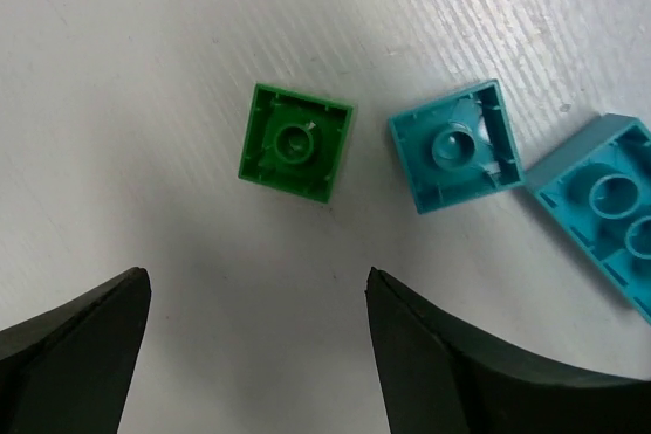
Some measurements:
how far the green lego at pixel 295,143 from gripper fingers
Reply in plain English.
About 4.7 centimeters.
